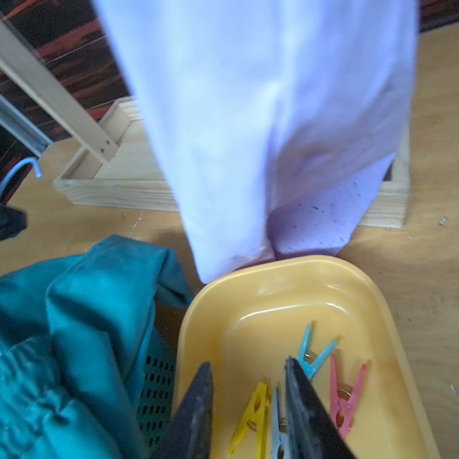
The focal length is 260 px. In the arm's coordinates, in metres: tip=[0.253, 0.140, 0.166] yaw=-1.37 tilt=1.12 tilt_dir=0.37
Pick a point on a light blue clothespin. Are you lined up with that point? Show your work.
Light blue clothespin: pixel (312, 367)
Going straight down, the gripper lands at: (308, 405)
Error right in the picture ~ 0.009 m
Error up in the picture ~ 0.025 m
Picture right, in the arm's axes = (cos(yaw), sin(yaw)) = (cos(-1.37), sin(-1.37)) = (0.199, -0.980)
Picture up, in the arm's axes = (-sin(yaw), cos(yaw)) = (0.980, 0.199)
Move = error right * picture right + error up * picture up = 0.009 * (0.199, -0.980) + 0.025 * (0.980, 0.199) = (0.026, -0.004) m
New position = tip + move = (0.253, 0.140) + (0.026, -0.004) = (0.279, 0.136) m
Length of the move = sqrt(0.026**2 + (-0.004)**2) = 0.026 m
Lined up (within 0.02 m)? 0.026 >= 0.02, so no
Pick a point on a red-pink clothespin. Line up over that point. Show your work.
Red-pink clothespin: pixel (343, 405)
Going straight down, the gripper lands at: (308, 405)
Error right in the picture ~ 0.028 m
Error up in the picture ~ -0.002 m
Picture right, in the arm's axes = (cos(yaw), sin(yaw)) = (cos(-1.37), sin(-1.37)) = (0.199, -0.980)
Picture up, in the arm's axes = (-sin(yaw), cos(yaw)) = (0.980, 0.199)
Move = error right * picture right + error up * picture up = 0.028 * (0.199, -0.980) + (-0.002) * (0.980, 0.199) = (0.004, -0.028) m
New position = tip + move = (0.253, 0.140) + (0.004, -0.028) = (0.257, 0.112) m
Length of the move = sqrt(0.004**2 + (-0.028)**2) = 0.028 m
Lined up before moving (within 0.02 m)? 0.028 >= 0.02, so no
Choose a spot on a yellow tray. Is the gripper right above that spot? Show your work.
Yellow tray: pixel (251, 313)
Going straight down, the gripper lands at: (308, 405)
Error right in the picture ~ -0.046 m
Error up in the picture ~ 0.075 m
Picture right, in the arm's axes = (cos(yaw), sin(yaw)) = (cos(-1.37), sin(-1.37)) = (0.199, -0.980)
Picture up, in the arm's axes = (-sin(yaw), cos(yaw)) = (0.980, 0.199)
Move = error right * picture right + error up * picture up = -0.046 * (0.199, -0.980) + 0.075 * (0.980, 0.199) = (0.064, 0.060) m
New position = tip + move = (0.253, 0.140) + (0.064, 0.060) = (0.317, 0.200) m
Length of the move = sqrt(0.064**2 + 0.060**2) = 0.088 m
Lined up (within 0.02 m)? 0.088 >= 0.02, so no
